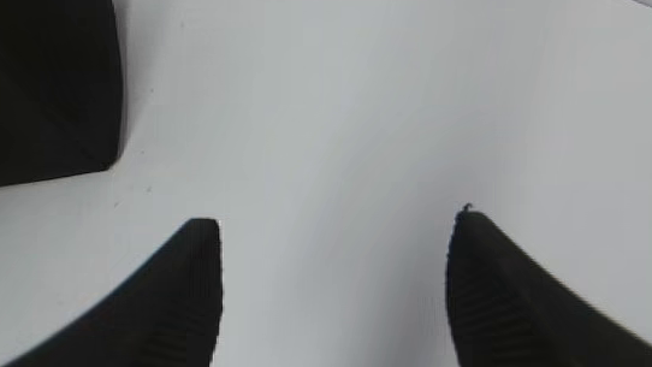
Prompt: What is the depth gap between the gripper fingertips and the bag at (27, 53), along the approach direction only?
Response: 0.245 metres.

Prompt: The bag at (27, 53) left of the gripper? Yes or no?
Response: Yes.

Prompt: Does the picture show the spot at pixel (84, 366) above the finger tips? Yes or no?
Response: No.

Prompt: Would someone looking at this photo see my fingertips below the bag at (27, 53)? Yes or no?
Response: Yes.

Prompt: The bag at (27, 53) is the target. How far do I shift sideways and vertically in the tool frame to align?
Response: 0.178 metres to the left; 0.025 metres down.

